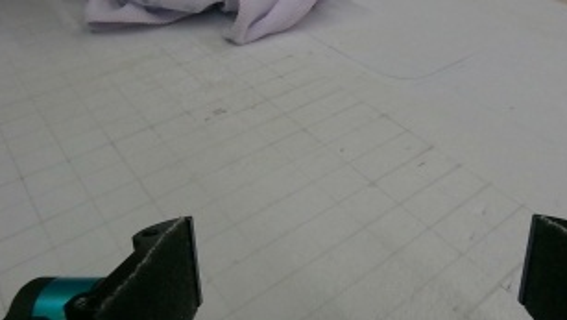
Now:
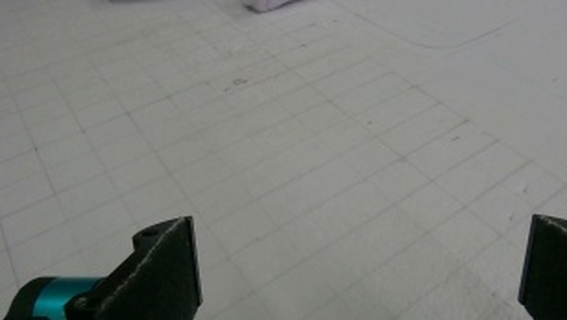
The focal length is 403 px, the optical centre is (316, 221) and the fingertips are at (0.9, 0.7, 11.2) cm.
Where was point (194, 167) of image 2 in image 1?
[176, 194]
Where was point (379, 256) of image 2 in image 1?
[350, 275]
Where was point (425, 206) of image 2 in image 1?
[393, 228]
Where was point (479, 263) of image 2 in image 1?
[441, 280]
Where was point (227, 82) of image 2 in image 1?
[208, 112]
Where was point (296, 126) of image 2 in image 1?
[273, 154]
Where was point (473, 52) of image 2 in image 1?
[438, 83]
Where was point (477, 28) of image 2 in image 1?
[441, 60]
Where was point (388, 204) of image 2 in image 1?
[359, 227]
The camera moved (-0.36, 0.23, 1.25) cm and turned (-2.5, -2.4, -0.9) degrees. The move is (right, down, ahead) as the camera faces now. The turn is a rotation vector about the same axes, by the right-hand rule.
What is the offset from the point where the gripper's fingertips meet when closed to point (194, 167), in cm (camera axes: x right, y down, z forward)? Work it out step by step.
Same point in image 1: (176, 194)
Lens distortion: small
Without the rotation = (176, 194) rotated by (2.5, 2.4, 0.9) degrees = (195, 175)
Parallax in y = 175 - 167 = 8 px, too small to triangulate
Depth: about 18.4 cm
Right of the camera = (x - centre x) * depth / focal length = (194 - 316) * 18.4 / 403 = -5.6 cm
Down from the camera = (y - centre y) * depth / focal length = (167 - 221) * 18.4 / 403 = -2.5 cm
From the fingertips = (right, down, depth) - fingertips = (-5.6, -2.5, 18.4) - (0.9, 0.7, 11.2) = (-6.5, -3.2, 7.2) cm
Would the fingertips close on that exact spot? no
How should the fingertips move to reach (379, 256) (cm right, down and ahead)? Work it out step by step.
Same point in image 1: (350, 275)
Lens distortion: small
Without the rotation = (350, 275) rotated by (2.5, 2.4, 0.9) degrees = (366, 258)
Parallax in x = 366 - 379 = -13 px
Pixels from centre = 366 - 316 = 50 px
Depth = (focal length * move right - pixels from centre * move ahead) / parallax = (403 * (-0.36) - 50 * 1.25) / (-13) = (-145.08 - 62.5) / (-13) = -207.58 / (-13) = 16.0 cm
Right of the camera = (x - centre x) * depth / focal length = (379 - 316) * 16.0 / 403 = 2.5 cm
Down from the camera = (y - centre y) * depth / focal length = (256 - 221) * 16.0 / 403 = 1.4 cm
From the fingertips = (right, down, depth) - fingertips = (2.5, 1.4, 16.0) - (0.9, 0.7, 11.2) = (1.6, 0.7, 4.8) cm
Would the fingertips close on that exact spot? no
